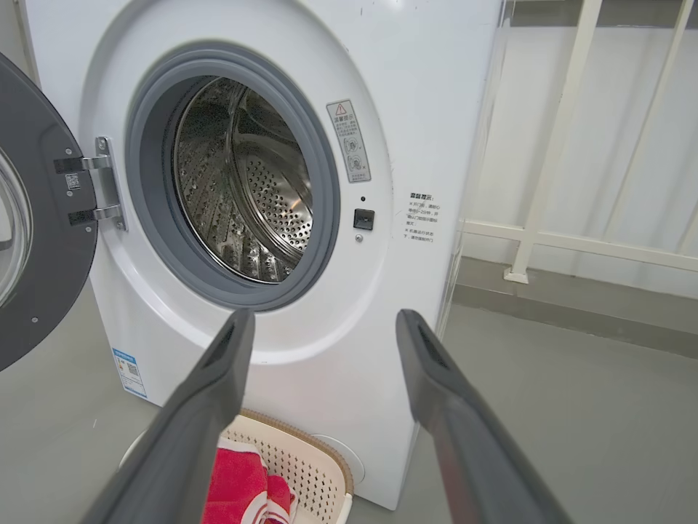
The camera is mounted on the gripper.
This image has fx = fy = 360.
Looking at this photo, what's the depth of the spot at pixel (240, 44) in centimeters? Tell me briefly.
Maybe 36 cm.
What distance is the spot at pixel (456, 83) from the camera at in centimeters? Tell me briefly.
That's 30 cm.
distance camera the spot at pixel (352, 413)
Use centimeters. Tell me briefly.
I'd estimate 48 cm.
